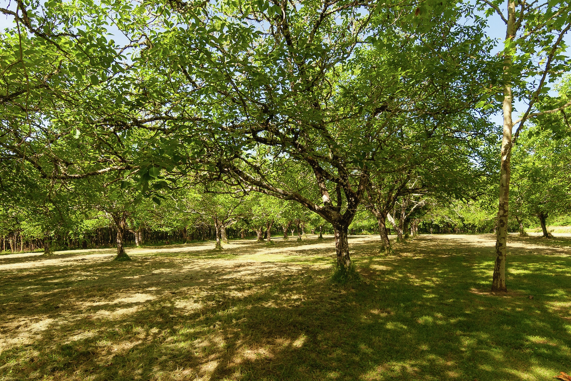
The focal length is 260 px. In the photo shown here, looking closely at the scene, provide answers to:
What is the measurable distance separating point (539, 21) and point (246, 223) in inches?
1681

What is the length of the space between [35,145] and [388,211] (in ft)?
69.0

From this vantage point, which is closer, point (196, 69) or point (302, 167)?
point (196, 69)

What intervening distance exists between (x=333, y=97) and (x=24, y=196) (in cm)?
1351

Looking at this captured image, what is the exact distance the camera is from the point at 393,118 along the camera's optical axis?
364 inches

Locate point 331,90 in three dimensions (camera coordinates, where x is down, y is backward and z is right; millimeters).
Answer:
(-3880, -10439, 1815)

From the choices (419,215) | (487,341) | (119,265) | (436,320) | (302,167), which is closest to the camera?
(487,341)

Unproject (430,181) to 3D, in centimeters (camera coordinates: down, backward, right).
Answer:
(-36, -1145, 644)

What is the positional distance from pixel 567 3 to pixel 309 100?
648cm

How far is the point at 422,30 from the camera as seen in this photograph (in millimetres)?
6432

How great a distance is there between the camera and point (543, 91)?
729 centimetres

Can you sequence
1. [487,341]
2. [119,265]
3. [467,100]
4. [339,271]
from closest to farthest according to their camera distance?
[487,341] < [467,100] < [339,271] < [119,265]

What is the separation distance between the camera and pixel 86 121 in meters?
6.25

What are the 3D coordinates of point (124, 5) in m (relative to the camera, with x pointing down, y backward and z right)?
(-4.33, -6.43, -3.79)

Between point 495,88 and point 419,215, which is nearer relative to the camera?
point 495,88

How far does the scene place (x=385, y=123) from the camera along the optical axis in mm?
7949

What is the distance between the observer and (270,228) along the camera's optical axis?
41970 mm

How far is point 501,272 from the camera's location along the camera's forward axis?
30.0ft

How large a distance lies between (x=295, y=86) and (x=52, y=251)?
47.5m

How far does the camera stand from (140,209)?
25836mm

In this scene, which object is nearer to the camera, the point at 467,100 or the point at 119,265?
the point at 467,100

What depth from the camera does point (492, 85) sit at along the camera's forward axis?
772 cm

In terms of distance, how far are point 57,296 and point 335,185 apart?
14702 millimetres
